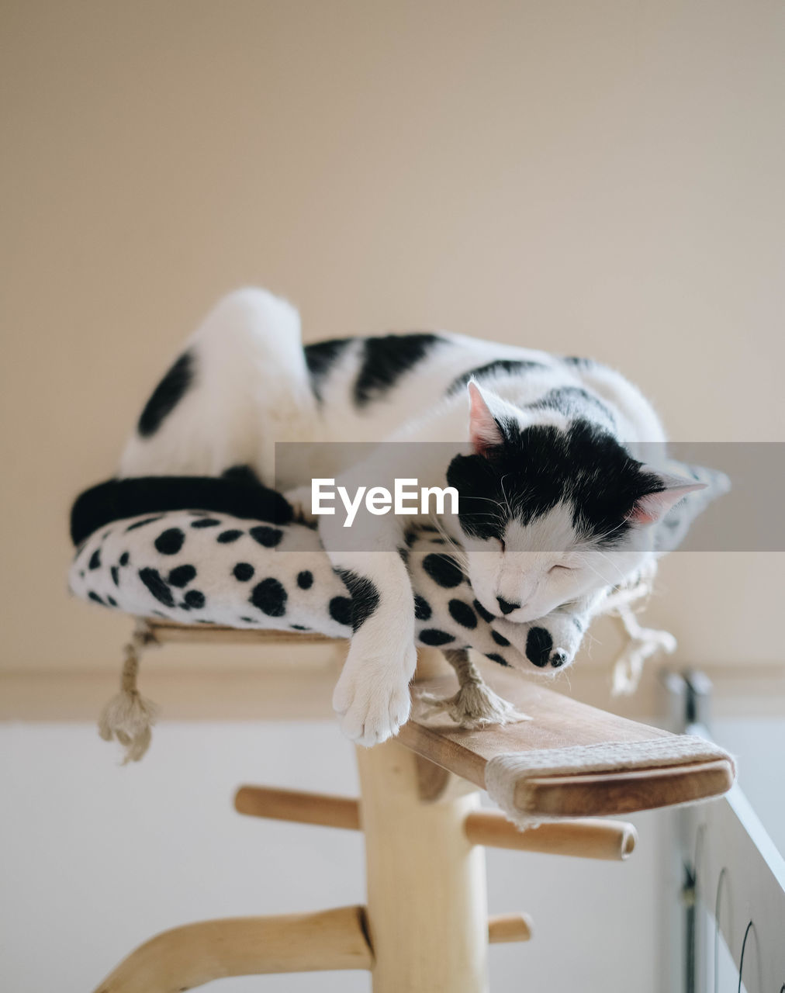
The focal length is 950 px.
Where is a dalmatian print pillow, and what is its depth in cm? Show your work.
Position in the image: (292, 586)
Edges: (77, 550), (582, 634)
Size in the image = √((582 − 77)² + (634 − 550)²) = 512 px
Actual size ≈ 30.5 cm
Distance from the camera = focal length × actual size ÷ size in the image = 950 × 30.5 ÷ 512 = 56.6 cm
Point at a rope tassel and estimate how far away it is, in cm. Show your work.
Position in the image: (130, 705)
Edges: (125, 763), (138, 627)
Size in the image = √((138 − 125)² + (763 − 627)²) = 137 px
Actual size ≈ 9.3 cm
Distance from the camera = focal length × actual size ÷ size in the image = 950 × 9.3 ÷ 137 = 64.5 cm
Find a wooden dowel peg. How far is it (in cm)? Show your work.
Position in the image: (554, 836)
Edges: (465, 828), (633, 842)
Size in the image = √((633 − 465)² + (842 − 828)²) = 169 px
Actual size ≈ 11.0 cm
Distance from the camera = focal length × actual size ÷ size in the image = 950 × 11.0 ÷ 169 = 61.8 cm
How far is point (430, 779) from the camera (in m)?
0.633
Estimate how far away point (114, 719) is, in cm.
64.2
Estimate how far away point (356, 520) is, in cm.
57.7
